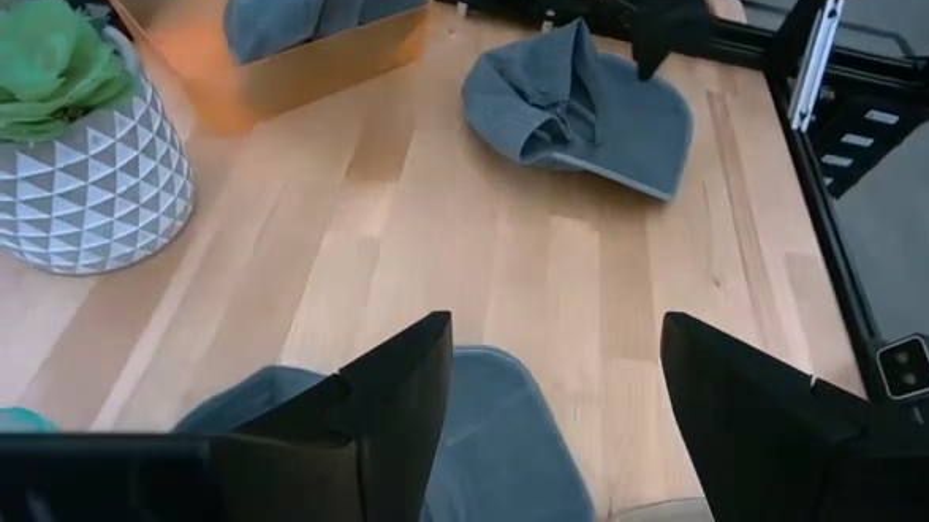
Q: What is the plant @ (65, 73)'s position relative to the fingertips, in the tool frame? Use centimeters. Just the number. Positive means right and up and forward.
A: [-26.1, 4.7, 20.3]
